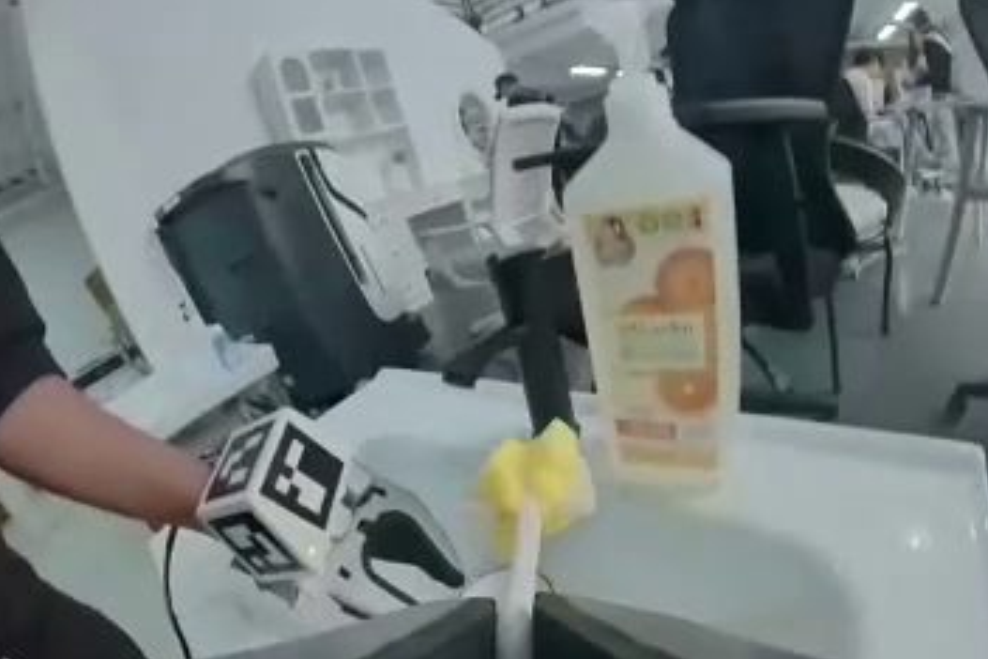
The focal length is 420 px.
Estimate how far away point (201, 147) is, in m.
1.853
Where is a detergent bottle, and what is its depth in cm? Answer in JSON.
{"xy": [657, 336], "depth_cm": 25.8}
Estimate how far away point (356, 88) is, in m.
2.470
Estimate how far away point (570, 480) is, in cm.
16.1
